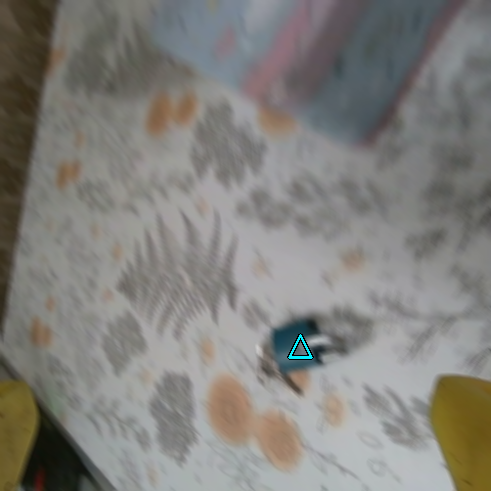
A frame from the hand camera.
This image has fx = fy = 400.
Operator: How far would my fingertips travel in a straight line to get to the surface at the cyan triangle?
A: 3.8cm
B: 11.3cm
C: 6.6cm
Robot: B
